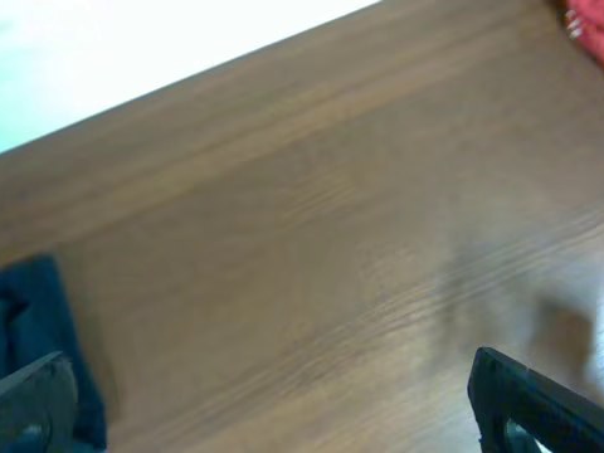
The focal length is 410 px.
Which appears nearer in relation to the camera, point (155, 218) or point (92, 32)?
point (92, 32)

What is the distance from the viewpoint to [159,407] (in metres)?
0.439

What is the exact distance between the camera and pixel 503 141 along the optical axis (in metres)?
0.551

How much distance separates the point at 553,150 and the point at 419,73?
200mm

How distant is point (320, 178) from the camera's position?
52.1 cm

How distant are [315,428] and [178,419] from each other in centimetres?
15.0

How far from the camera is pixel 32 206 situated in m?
0.488

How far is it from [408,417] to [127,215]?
0.402 m

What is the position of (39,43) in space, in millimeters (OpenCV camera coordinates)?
(-269, -188, 399)

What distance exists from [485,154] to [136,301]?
474 mm

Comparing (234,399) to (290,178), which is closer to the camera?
(234,399)

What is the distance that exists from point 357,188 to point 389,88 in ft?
0.499

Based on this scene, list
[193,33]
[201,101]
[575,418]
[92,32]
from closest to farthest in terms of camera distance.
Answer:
[575,418] < [92,32] < [193,33] < [201,101]

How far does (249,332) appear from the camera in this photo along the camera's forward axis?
466 mm

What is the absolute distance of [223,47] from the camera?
1.744 ft

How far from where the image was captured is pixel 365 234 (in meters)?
0.506

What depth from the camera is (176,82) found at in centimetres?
54.5

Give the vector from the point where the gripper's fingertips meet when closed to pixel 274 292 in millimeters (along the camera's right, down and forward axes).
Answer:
(-25, 44, 385)

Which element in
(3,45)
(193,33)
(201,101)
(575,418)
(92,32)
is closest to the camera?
(575,418)

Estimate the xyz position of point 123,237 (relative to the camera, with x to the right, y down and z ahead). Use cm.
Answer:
(-21.8, 1.3, 48.6)

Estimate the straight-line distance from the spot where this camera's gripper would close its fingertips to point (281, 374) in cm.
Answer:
38.6

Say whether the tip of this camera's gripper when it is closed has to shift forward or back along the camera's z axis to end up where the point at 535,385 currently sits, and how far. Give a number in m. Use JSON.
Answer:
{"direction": "back", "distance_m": 0.019}

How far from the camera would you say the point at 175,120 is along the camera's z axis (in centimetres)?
53.0

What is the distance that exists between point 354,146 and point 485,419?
0.468 metres

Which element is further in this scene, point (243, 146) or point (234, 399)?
point (243, 146)

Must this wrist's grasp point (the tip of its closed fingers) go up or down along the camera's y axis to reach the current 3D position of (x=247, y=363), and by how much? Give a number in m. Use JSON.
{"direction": "down", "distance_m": 0.120}

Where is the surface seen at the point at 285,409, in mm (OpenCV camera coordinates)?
(-19, 201, 447)
